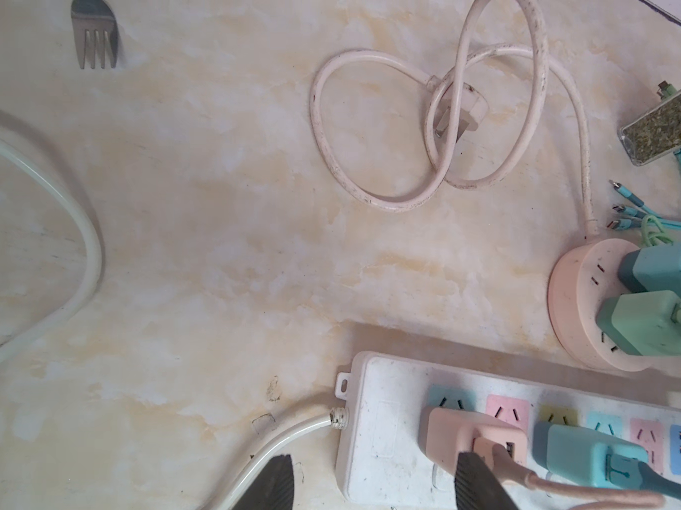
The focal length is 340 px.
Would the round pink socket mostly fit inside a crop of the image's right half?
yes
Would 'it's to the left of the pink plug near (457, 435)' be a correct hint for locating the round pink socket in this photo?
no
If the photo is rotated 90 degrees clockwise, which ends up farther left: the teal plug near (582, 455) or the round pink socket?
the teal plug
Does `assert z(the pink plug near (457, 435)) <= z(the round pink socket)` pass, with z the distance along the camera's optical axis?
yes
